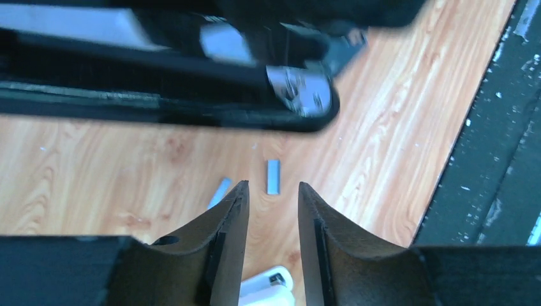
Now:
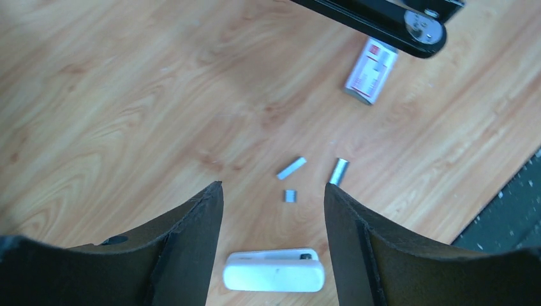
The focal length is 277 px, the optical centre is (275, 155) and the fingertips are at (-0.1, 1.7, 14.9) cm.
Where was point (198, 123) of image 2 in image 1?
[105, 188]
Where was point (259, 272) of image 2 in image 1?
out of view
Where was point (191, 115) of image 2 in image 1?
[94, 183]
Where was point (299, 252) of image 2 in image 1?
[267, 275]
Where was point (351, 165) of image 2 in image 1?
[285, 162]
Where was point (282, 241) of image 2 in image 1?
[247, 270]
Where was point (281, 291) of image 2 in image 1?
out of view
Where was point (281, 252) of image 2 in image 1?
[249, 281]
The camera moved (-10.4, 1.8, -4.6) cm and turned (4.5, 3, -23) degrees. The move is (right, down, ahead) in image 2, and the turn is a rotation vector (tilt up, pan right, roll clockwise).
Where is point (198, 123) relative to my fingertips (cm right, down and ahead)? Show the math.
Match in image 1: (105, 188)
Lens distortion: small
Without the rotation = (105, 188) rotated by (-4.5, -3, 23) degrees = (80, 136)
Parallax in x = 80 − 198 = -118 px
Pixels from centre = 80 − 275 = -195 px
Depth = (focal length × move right − pixels from centre × move ahead) / parallax = (277 × (-10.4) − (-195) × (-4.6)) / (-118) = (-2880.8 − 897) / (-118) = -3777.8 / (-118) = 32.0 cm
Right of the camera = (x − centre x) × depth / focal length = (198 − 275) × 32.0 / 277 = -8.9 cm
Down from the camera = (y − centre y) × depth / focal length = (123 − 155) × 32.0 / 277 = -3.7 cm
Offset = (right, down, depth) − fingertips = (-8.9, -3.7, 32.0) − (-0.1, 1.7, 14.9) = (-8.8, -5.4, 17.1) cm
Between the fingers? no
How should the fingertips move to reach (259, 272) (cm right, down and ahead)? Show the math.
Match in image 1: out of view, so can't triangulate
Estimated depth ≈ 28.0 cm
Right of the camera = (x − centre x) × depth / focal length = (259 − 275) × 28.0 / 277 = -1.6 cm
Down from the camera = (y − centre y) × depth / focal length = (272 − 155) × 28.0 / 277 = 11.8 cm
Offset = (right, down, depth) − fingertips = (-1.6, 11.8, 28.0) − (-0.1, 1.7, 14.9) = (-1.5, 10.1, 13.1) cm
Between the fingers? no
